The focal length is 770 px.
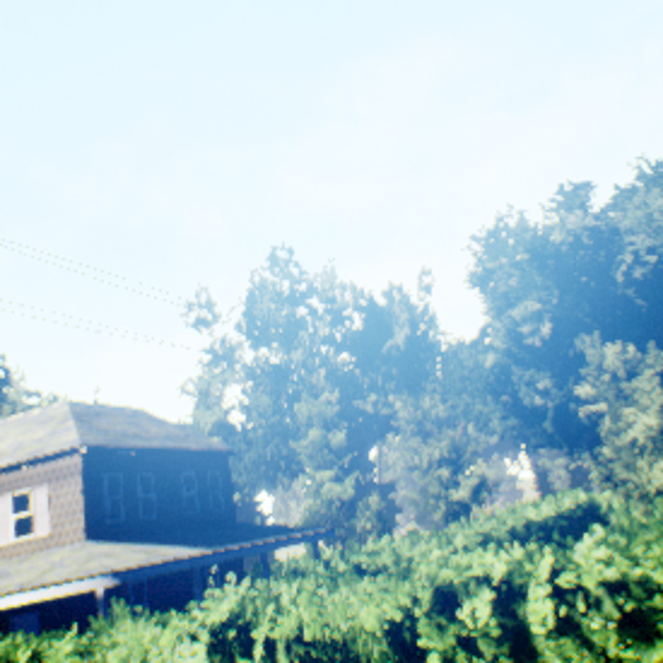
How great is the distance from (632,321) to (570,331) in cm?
518

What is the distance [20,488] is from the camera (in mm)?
28319

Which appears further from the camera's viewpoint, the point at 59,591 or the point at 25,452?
the point at 25,452

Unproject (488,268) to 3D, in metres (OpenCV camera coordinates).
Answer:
(12.42, -5.51, 62.11)

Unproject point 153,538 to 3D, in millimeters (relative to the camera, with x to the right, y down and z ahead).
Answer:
(-6273, 6819, 28977)

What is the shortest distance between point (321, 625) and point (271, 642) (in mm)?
1221

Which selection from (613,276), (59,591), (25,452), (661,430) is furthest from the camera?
(613,276)

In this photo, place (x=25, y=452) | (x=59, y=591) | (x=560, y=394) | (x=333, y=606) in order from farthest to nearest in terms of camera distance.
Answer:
(x=560, y=394) > (x=25, y=452) > (x=59, y=591) > (x=333, y=606)

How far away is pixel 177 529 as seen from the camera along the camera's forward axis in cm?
3187

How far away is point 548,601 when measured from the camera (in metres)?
9.10

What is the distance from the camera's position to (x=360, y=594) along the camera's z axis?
10317 mm

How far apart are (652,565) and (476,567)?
1898 millimetres

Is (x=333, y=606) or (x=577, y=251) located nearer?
(x=333, y=606)

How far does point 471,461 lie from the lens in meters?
48.8

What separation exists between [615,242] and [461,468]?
68.3 feet

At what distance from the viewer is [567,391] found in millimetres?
54922

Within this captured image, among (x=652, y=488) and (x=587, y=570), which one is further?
(x=652, y=488)

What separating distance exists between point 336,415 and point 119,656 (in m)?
65.7

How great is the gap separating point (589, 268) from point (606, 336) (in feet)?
16.5

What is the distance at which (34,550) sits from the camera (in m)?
27.7

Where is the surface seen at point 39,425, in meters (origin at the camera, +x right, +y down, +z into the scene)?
(-11.06, 3.22, 30.29)

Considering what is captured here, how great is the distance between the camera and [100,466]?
28.4 metres

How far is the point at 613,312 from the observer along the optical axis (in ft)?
182
